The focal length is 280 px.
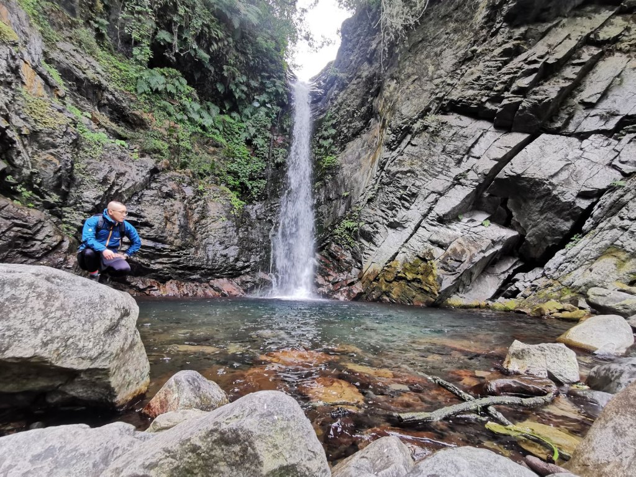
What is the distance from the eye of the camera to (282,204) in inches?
572

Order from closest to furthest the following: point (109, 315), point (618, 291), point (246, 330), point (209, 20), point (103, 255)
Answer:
point (109, 315)
point (103, 255)
point (246, 330)
point (618, 291)
point (209, 20)

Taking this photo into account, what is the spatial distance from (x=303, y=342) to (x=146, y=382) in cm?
250

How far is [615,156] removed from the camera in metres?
8.78

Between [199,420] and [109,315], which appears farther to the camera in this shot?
[109,315]

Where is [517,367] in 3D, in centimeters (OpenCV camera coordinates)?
(261, 169, 369)

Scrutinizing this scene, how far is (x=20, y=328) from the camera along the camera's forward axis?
1.95 m

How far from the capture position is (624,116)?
8883 mm

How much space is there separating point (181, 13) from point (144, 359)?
16266 mm

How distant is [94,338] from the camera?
7.39ft

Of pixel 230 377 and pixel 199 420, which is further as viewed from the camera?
pixel 230 377

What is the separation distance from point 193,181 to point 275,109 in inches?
326

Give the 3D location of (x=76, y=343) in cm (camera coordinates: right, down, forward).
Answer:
(-184, 80, 215)

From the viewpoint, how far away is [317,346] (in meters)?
4.63

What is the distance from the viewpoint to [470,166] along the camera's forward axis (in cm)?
1049

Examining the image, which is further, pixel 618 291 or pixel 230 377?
pixel 618 291

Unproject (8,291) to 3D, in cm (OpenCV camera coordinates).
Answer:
(-217, 37, 198)

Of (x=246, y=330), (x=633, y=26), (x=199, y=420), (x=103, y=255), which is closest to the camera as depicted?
(x=199, y=420)

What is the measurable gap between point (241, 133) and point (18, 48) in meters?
8.99

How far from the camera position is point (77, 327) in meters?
2.19

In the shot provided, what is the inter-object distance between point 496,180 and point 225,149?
40.4 ft

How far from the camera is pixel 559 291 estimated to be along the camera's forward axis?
8391 millimetres

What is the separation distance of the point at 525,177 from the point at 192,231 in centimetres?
1212
